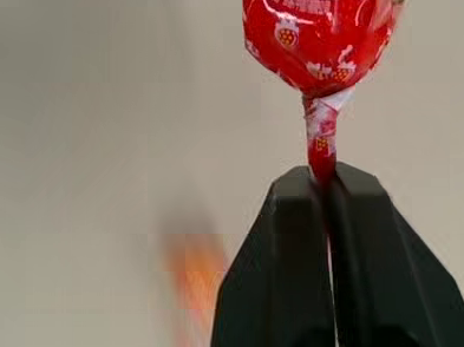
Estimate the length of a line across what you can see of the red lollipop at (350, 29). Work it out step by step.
Physical size ≈ 2.8 cm
Edge pixels: (271, 72), (404, 0)
Size in pixels = √((404 − 271)² + (72 − 0)²) = 151 px
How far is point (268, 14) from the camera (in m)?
0.082
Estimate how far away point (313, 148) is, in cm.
9.2
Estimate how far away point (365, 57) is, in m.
0.084
